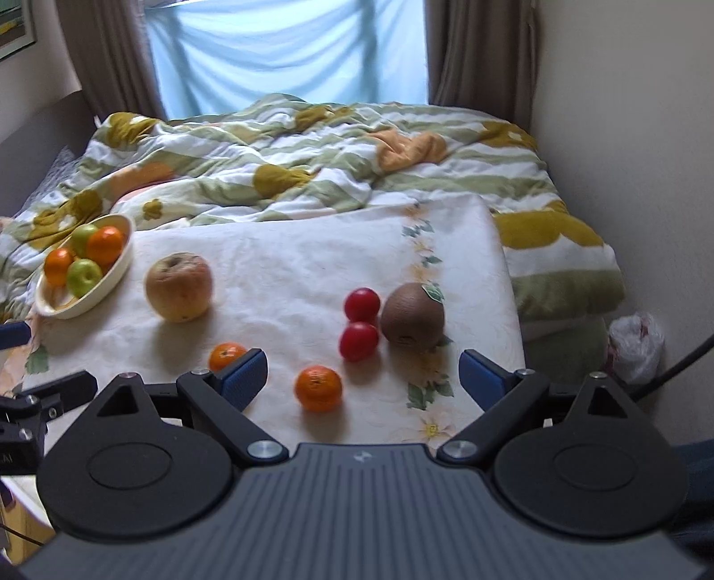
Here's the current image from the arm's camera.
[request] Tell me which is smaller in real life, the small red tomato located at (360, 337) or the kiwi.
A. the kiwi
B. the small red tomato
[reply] B
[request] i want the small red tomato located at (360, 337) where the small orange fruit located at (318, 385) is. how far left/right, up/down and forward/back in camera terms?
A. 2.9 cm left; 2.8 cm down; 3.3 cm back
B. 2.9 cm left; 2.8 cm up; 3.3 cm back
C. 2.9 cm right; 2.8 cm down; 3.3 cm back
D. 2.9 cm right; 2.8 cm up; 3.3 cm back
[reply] A
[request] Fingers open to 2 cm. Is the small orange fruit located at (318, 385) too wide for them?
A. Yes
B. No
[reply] A
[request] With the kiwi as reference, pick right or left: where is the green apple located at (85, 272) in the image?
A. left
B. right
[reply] A
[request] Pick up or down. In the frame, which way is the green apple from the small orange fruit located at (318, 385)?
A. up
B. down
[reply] A
